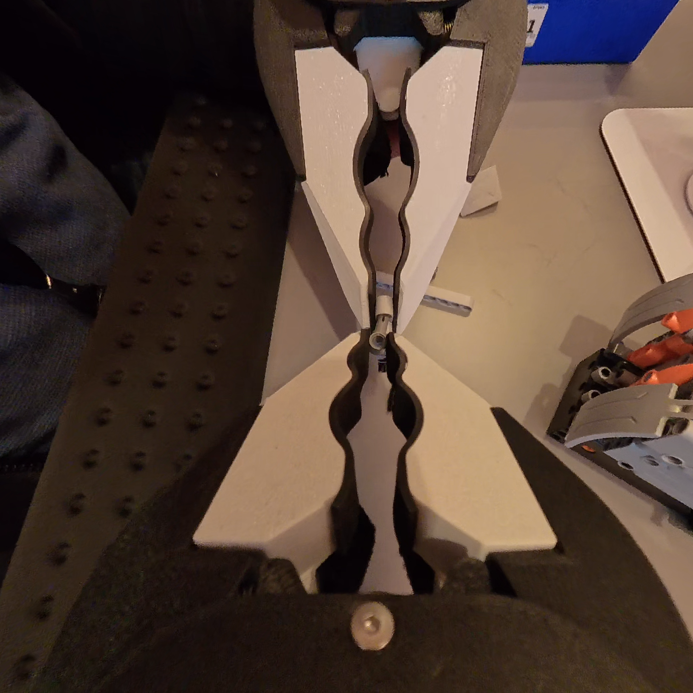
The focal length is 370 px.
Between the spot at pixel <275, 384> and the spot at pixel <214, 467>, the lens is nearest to the spot at pixel <214, 467>.
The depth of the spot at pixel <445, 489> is 0.070 metres.
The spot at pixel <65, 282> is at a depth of 0.236 metres.
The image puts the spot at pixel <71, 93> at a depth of 0.303 metres.
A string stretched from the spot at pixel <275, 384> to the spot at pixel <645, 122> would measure 0.382 metres.
